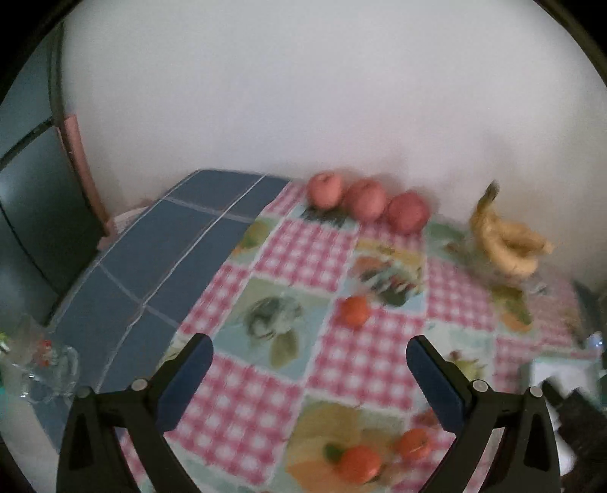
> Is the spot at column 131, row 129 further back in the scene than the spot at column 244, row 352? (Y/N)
Y.
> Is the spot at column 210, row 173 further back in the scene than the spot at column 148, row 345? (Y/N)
Y.
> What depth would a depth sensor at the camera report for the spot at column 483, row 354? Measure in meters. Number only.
0.234
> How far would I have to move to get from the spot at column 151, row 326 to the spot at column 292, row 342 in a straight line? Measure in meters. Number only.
0.192
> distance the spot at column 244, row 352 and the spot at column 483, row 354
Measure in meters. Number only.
0.312
